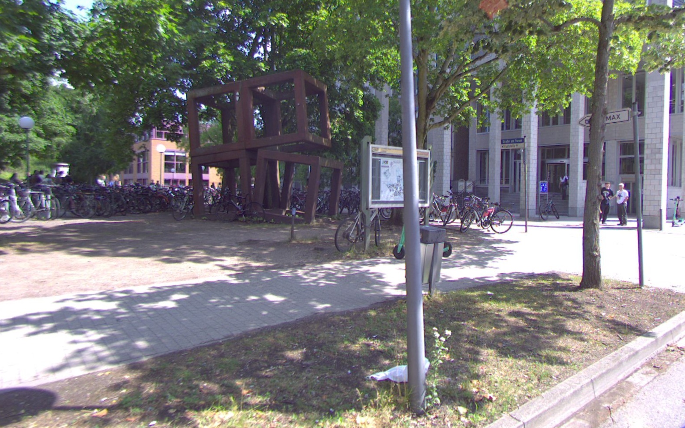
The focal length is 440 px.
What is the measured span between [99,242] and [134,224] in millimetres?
3937

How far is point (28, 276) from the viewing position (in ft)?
20.2

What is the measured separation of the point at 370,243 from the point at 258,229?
4630mm

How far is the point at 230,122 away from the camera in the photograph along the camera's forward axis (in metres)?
17.2

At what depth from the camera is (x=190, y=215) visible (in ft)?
50.3

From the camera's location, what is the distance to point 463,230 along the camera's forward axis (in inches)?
511

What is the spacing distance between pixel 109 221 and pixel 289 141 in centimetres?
609

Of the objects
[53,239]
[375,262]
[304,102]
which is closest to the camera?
[375,262]

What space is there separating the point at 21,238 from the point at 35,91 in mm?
24868

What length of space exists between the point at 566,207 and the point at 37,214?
85.7ft

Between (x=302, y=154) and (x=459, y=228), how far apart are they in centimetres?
1094

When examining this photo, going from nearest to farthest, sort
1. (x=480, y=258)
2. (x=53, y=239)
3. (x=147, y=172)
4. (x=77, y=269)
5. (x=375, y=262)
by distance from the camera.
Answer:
(x=77, y=269) → (x=375, y=262) → (x=480, y=258) → (x=53, y=239) → (x=147, y=172)

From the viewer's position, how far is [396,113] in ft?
108

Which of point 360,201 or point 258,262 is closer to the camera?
point 258,262

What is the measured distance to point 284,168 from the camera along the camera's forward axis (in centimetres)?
1614

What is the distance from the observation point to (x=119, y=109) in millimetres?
18769

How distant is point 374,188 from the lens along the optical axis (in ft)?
29.1

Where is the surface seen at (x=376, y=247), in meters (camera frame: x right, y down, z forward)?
(0.71, 0.66, 8.97)

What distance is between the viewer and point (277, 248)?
29.3ft

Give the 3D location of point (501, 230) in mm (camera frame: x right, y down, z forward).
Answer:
(4819, 492, 13134)

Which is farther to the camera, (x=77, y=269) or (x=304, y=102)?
(x=304, y=102)

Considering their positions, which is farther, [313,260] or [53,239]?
[53,239]

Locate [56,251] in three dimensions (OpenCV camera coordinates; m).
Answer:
(-4.98, 0.63, 7.87)
